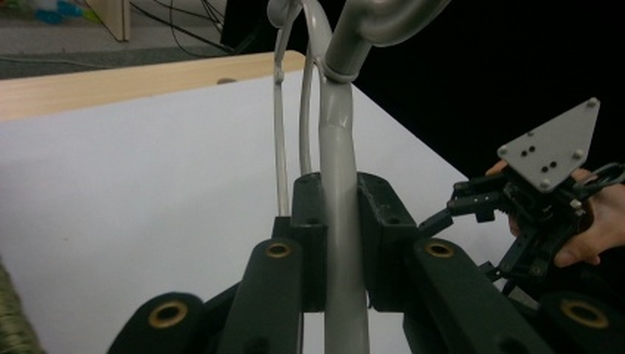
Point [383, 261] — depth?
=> Roughly 7.6 cm from the viewpoint.
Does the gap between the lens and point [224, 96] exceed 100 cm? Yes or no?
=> No.
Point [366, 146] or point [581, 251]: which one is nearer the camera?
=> It's point [581, 251].
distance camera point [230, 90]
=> About 50.3 cm.
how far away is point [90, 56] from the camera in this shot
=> It's roughly 141.8 cm from the lens.
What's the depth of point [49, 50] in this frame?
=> 135.0 cm from the camera.
